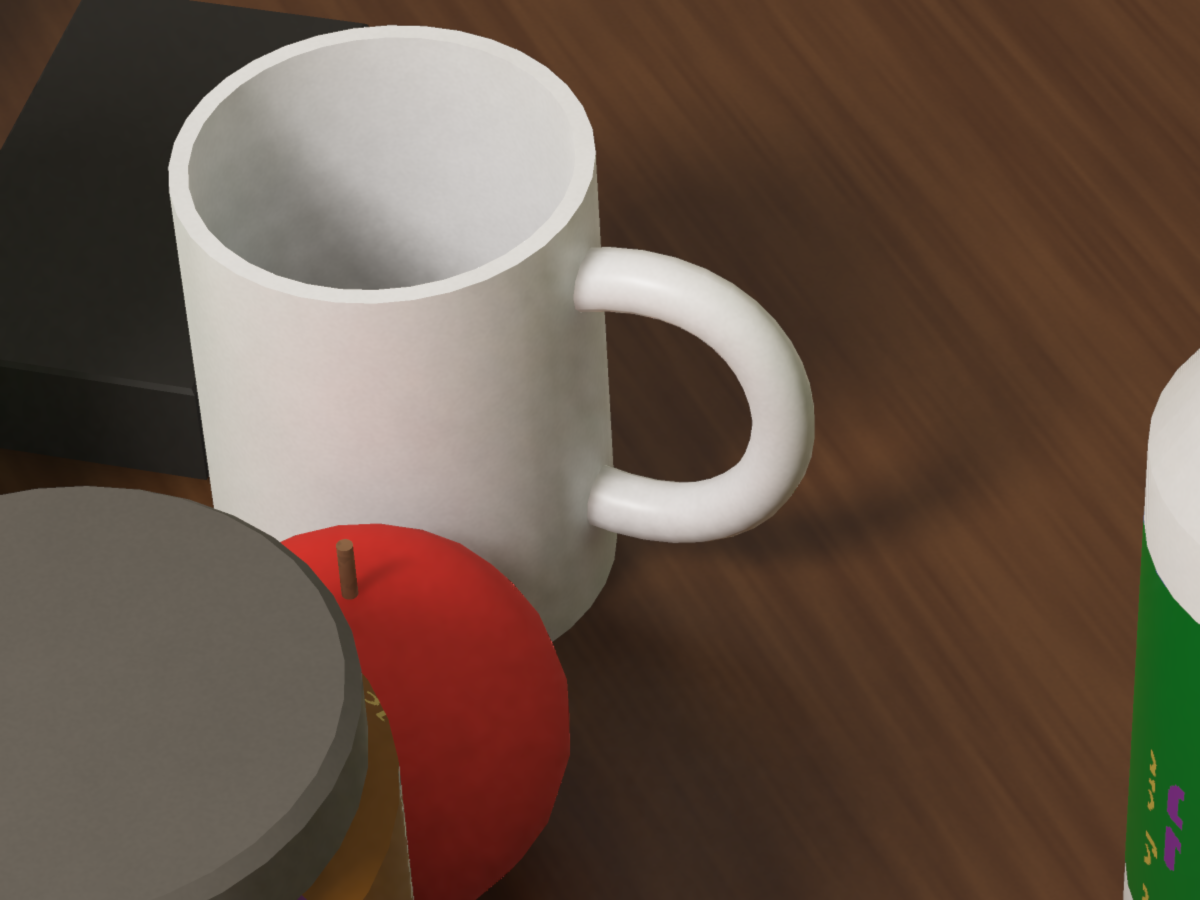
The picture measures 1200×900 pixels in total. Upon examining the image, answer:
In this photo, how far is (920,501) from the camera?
776 mm

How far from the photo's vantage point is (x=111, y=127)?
0.823 meters

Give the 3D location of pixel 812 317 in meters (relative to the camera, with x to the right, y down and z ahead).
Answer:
(0.037, -0.023, 0.810)

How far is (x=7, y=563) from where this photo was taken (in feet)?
1.985

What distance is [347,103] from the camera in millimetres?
746

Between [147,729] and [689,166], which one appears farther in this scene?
[689,166]

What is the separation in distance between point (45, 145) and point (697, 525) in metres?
0.153

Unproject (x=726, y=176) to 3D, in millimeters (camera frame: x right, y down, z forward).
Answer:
(23, -49, 839)

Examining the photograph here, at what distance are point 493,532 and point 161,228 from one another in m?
0.106

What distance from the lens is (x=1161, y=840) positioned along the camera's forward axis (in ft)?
2.201

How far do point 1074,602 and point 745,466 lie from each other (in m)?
0.065

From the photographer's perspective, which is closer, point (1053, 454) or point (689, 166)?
point (1053, 454)

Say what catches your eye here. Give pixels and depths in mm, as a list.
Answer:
- mug (459, 358): 704 mm

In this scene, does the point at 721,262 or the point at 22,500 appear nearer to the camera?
the point at 22,500

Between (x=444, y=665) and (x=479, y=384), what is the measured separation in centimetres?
5.1

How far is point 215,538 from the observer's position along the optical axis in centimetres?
60.7

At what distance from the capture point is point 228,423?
0.728 meters

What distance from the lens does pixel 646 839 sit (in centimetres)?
72.5
